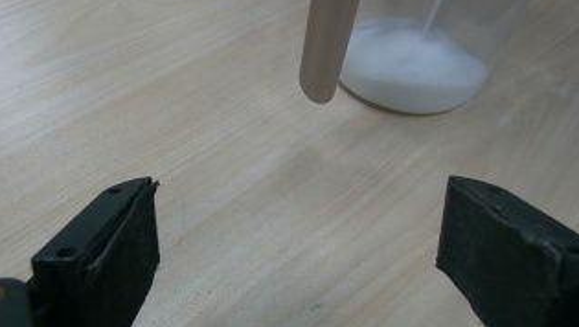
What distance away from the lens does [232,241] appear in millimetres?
146

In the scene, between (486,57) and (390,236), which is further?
(486,57)

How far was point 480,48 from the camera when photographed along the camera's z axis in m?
0.17

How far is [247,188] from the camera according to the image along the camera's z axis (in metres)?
0.16

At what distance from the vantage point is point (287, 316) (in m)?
0.13

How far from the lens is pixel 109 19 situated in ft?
0.74

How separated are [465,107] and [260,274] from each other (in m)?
0.13

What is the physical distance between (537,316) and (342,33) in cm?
10.2

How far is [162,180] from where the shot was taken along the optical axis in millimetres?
161

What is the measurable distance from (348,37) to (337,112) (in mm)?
53

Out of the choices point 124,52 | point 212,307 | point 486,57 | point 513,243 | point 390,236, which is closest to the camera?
point 513,243

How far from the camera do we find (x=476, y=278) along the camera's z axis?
0.08 m

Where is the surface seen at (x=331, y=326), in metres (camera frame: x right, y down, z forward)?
(0.014, 0.053, 0.130)

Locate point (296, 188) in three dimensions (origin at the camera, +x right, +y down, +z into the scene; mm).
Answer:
(3, 10, 163)

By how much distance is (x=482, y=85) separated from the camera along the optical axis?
201 mm

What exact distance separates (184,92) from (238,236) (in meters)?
0.08

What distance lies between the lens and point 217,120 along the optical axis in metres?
0.18

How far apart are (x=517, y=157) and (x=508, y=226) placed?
0.12 meters

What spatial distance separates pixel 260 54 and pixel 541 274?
0.574 ft

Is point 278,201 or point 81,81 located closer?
point 278,201

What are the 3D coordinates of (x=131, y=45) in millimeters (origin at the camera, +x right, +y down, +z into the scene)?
(-85, -64, 212)

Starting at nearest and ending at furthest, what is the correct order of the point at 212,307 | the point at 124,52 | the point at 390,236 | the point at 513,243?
1. the point at 513,243
2. the point at 212,307
3. the point at 390,236
4. the point at 124,52
